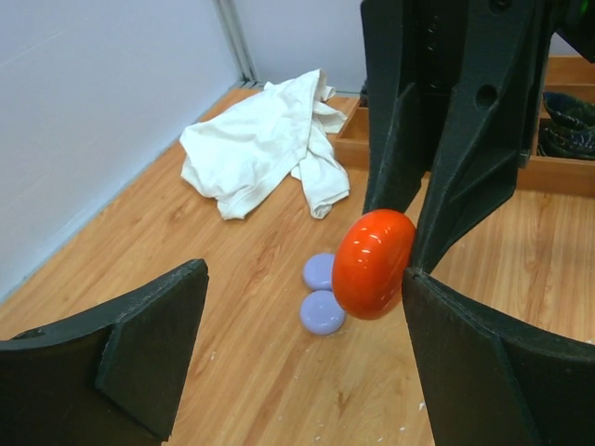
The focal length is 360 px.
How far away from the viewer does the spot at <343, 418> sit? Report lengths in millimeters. 327
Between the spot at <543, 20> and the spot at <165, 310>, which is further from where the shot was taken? spot at <543, 20>
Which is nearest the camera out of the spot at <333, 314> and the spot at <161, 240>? spot at <333, 314>
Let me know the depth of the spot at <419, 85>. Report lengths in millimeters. 180
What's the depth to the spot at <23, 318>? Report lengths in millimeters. 490
